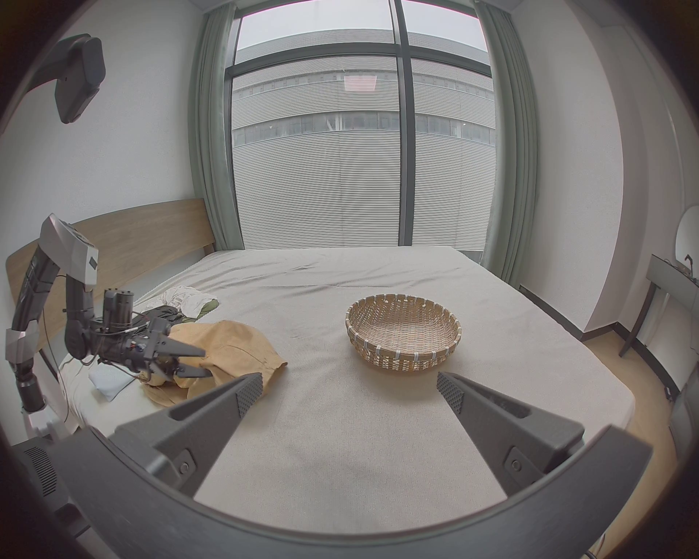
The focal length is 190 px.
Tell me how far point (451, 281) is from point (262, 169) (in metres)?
1.538

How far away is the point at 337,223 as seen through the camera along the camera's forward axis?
145.4 centimetres

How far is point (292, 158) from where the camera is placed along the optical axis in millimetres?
1263

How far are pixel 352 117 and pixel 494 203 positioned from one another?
124.5 cm

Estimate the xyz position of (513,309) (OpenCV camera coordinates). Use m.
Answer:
(0.597, 0.105, 0.553)

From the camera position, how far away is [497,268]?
1.301 metres

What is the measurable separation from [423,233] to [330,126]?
3.533 ft

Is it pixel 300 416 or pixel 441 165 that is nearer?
pixel 300 416

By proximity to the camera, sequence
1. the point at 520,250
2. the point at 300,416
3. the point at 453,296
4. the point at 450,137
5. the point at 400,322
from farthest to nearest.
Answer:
the point at 520,250, the point at 450,137, the point at 453,296, the point at 400,322, the point at 300,416

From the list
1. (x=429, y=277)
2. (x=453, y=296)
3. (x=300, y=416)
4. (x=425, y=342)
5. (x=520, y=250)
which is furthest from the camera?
(x=520, y=250)

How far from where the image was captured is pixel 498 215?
3.762 ft

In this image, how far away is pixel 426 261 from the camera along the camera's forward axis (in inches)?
40.91

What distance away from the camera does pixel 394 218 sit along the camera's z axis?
4.739 ft

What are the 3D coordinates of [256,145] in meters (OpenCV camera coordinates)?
(-0.744, -1.072, 1.215)

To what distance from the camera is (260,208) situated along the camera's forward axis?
55.18 inches

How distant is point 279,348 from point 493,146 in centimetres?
186.9

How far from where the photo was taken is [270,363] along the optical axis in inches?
13.80

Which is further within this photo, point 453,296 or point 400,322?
point 453,296

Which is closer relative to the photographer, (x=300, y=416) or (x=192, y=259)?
(x=300, y=416)

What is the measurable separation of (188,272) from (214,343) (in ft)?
3.126

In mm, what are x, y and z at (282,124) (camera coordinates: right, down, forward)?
(-518, -1201, 1155)

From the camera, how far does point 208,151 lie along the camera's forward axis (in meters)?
1.051

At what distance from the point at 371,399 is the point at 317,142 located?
5.166ft
